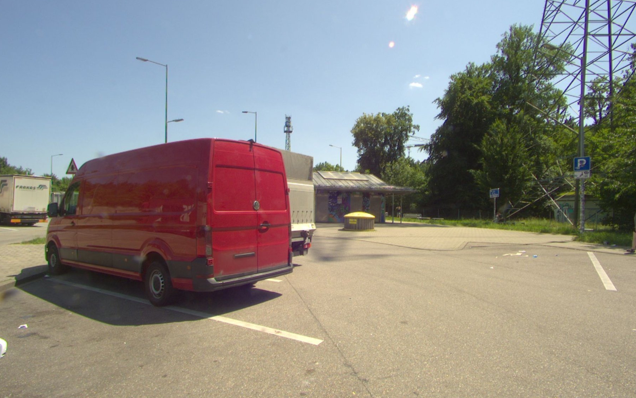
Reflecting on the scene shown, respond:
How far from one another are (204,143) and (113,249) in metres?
2.94

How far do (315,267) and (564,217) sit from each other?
3910 centimetres

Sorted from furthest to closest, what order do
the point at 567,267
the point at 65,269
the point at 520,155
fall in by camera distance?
the point at 520,155 → the point at 567,267 → the point at 65,269

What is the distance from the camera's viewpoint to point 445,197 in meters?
53.5

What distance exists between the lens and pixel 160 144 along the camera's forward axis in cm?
565

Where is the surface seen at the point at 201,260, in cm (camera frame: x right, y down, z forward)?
(-163, 82, 481)

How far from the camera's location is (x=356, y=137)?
64.2 meters

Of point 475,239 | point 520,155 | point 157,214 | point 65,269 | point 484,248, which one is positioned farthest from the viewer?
point 520,155

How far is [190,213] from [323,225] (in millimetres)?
20753

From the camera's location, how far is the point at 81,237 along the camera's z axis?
7.05 metres

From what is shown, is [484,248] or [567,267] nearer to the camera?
[567,267]

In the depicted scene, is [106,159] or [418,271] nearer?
[106,159]

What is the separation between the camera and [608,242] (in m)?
14.2

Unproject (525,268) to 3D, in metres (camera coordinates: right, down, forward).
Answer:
(5.24, 1.69, 8.82)

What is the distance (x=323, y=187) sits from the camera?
89.8 ft

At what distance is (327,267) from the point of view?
9.01m

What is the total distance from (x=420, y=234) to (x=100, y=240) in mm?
16250

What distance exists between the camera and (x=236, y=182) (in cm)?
524

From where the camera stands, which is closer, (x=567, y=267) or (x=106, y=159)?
(x=106, y=159)

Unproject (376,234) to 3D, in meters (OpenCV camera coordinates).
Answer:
(3.19, 1.86, 19.08)

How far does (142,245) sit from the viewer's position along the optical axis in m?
5.64

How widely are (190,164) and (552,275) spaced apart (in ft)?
26.2

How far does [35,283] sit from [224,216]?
5.06 m
